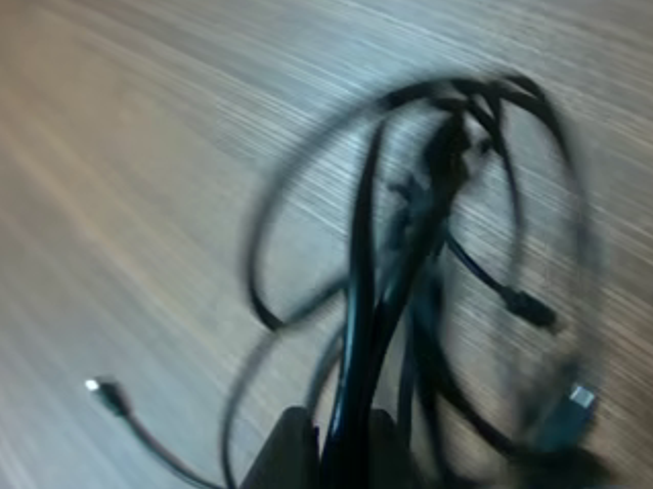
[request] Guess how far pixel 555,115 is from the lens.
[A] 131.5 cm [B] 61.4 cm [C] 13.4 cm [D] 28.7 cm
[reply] D
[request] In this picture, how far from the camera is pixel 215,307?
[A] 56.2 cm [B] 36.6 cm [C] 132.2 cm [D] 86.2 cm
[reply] B
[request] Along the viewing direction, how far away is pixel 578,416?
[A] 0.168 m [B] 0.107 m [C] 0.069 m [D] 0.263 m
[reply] D
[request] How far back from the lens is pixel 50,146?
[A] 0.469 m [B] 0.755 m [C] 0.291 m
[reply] A
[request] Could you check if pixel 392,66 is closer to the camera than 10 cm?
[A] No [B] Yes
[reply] A
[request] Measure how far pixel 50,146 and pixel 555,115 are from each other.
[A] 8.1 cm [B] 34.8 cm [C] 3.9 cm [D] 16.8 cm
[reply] B
